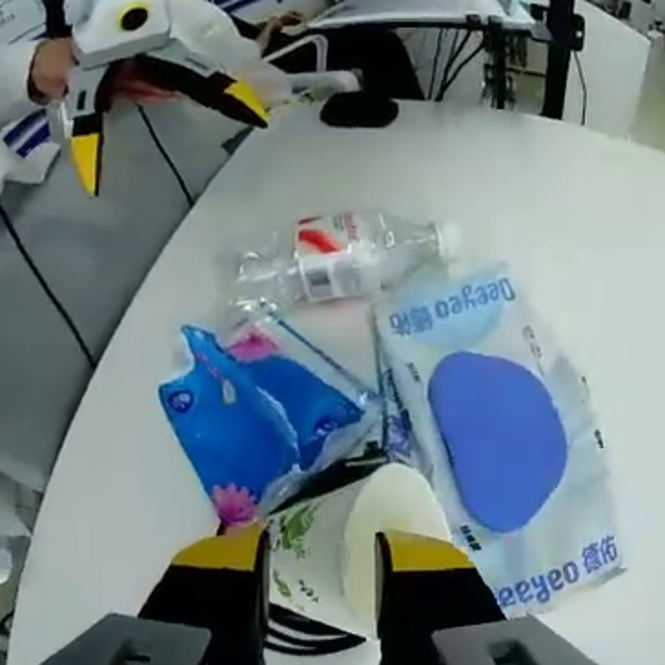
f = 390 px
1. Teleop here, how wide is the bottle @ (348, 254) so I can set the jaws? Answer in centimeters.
5.6 cm.
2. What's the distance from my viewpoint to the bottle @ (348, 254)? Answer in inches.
9.5 in.
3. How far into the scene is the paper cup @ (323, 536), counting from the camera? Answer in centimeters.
12.9 cm.
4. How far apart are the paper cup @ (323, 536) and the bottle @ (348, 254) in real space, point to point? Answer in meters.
0.174 m.
